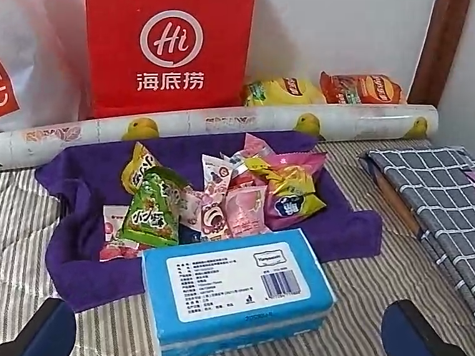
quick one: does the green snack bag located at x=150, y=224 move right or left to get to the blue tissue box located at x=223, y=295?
right
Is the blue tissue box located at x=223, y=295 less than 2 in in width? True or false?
false
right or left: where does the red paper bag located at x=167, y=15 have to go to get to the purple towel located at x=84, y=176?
left
